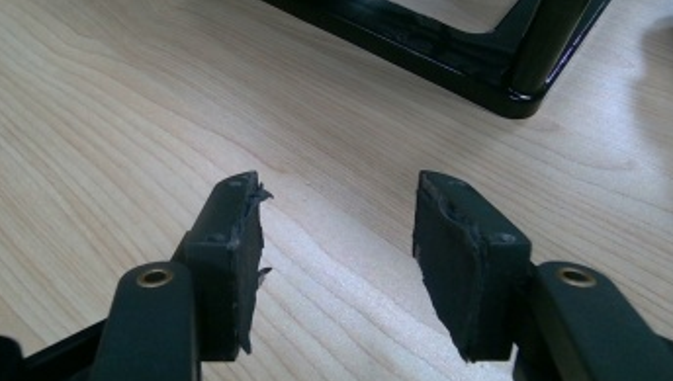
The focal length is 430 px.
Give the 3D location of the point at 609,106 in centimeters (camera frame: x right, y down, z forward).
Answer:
(12.8, -4.0, 20.9)

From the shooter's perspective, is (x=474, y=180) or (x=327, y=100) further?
(x=327, y=100)

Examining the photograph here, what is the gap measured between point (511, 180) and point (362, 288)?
8.1cm

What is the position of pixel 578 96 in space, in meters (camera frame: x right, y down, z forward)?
(0.116, -0.045, 0.212)

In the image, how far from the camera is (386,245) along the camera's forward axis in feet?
0.579

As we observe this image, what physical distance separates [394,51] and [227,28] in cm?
9.9

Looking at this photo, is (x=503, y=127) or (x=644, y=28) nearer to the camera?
(x=503, y=127)

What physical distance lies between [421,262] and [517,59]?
0.126 meters

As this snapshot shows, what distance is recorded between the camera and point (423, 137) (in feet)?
0.664

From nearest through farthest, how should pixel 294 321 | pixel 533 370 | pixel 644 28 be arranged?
pixel 533 370 → pixel 294 321 → pixel 644 28

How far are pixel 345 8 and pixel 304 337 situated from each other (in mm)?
172

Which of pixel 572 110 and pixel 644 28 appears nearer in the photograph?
pixel 572 110

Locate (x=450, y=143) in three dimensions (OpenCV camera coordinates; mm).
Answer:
(52, -22, 200)

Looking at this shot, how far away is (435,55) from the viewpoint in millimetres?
212

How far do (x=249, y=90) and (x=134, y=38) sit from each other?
0.288 ft

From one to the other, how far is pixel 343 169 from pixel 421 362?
8.6 cm

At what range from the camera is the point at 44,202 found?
0.190 m

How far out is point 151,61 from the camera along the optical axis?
233 mm

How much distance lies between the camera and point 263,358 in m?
0.155

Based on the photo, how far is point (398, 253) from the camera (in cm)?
17.5

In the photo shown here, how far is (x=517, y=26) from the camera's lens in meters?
0.221

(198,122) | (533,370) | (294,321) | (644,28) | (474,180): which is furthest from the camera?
(644,28)

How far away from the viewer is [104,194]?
191 millimetres
